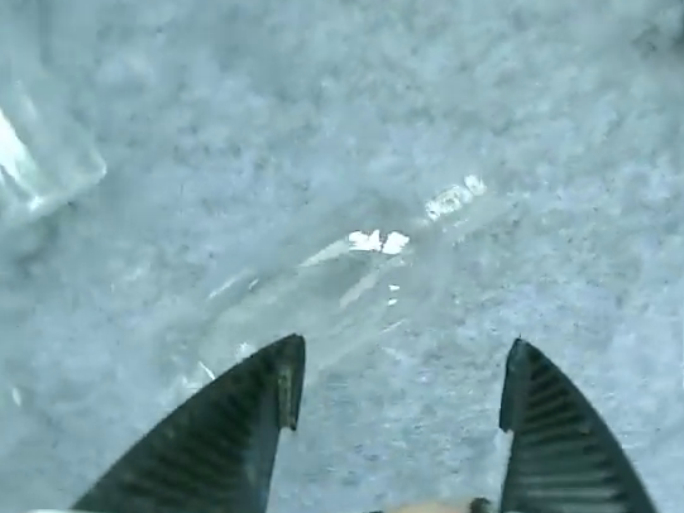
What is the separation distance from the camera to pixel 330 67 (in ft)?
0.485

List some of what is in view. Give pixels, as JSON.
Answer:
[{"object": "faint clear bottle", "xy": [328, 286]}]

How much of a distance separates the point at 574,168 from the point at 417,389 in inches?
3.45

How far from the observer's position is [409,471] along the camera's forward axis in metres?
0.210

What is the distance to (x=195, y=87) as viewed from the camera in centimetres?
15.2

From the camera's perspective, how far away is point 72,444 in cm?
21.0

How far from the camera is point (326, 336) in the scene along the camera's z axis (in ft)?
0.609

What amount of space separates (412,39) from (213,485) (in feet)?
0.370

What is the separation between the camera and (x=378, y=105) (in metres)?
0.152

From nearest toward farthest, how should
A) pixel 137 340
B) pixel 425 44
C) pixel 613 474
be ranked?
pixel 613 474
pixel 425 44
pixel 137 340

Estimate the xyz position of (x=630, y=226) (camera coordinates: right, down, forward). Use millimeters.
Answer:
(84, -9, 164)

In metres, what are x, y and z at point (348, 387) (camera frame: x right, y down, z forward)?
(0.002, 0.045, 0.195)

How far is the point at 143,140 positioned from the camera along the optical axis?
0.159 meters

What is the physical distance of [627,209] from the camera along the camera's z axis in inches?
6.37

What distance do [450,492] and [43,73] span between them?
0.626 ft

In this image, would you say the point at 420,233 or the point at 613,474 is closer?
the point at 613,474

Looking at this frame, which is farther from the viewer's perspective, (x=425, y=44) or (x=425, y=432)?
(x=425, y=432)
